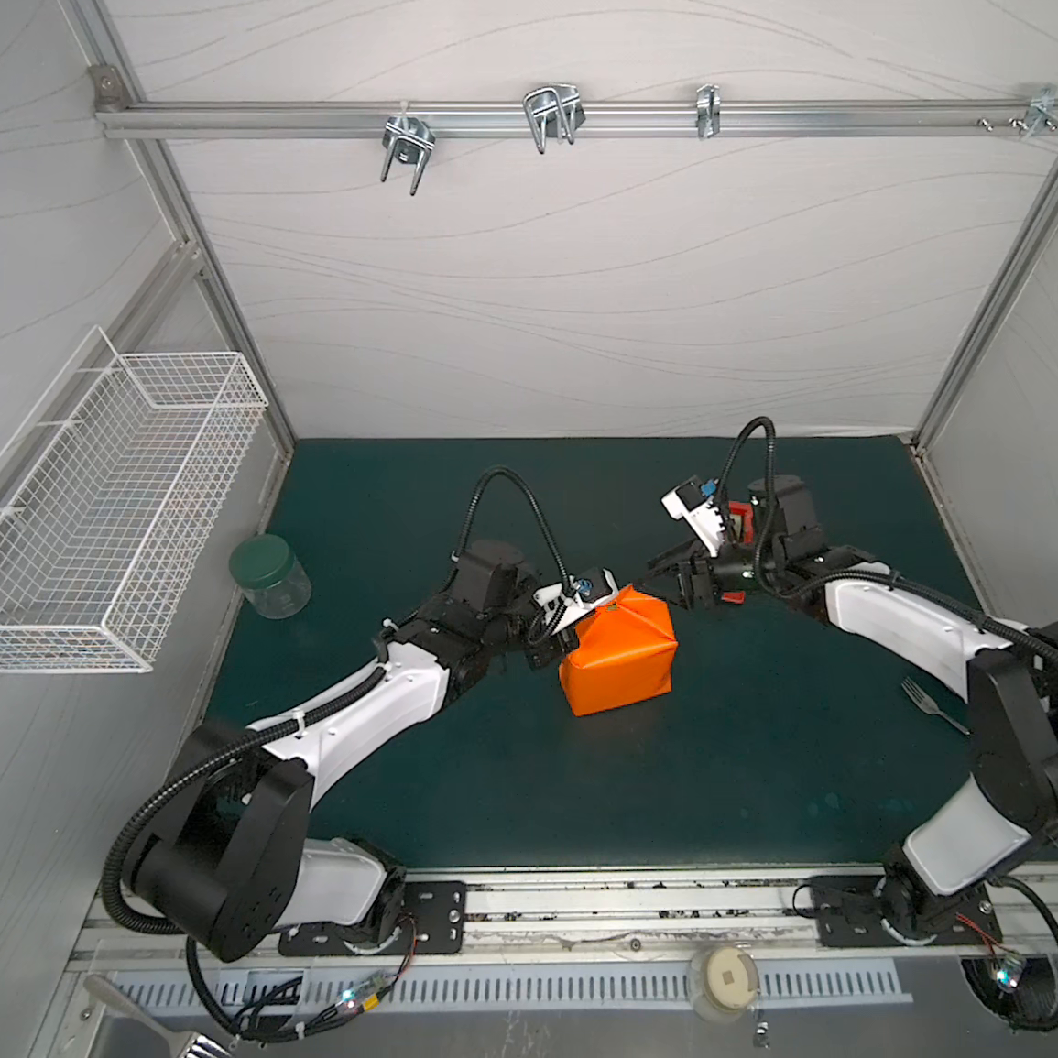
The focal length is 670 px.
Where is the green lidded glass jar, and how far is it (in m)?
(278, 584), 0.940 m
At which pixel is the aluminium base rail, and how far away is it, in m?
(680, 916), 0.764 m
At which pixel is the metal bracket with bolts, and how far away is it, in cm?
(1043, 113), 78.6 cm
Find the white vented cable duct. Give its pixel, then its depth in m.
(135, 994), 0.708 m
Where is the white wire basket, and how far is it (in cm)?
(80, 543), 70.0 cm
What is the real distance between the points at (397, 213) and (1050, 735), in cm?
94.4
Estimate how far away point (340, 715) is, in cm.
50.6
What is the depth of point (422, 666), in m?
0.60
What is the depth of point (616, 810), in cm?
83.1
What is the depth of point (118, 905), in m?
0.41
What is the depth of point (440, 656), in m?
0.61
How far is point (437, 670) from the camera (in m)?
0.60
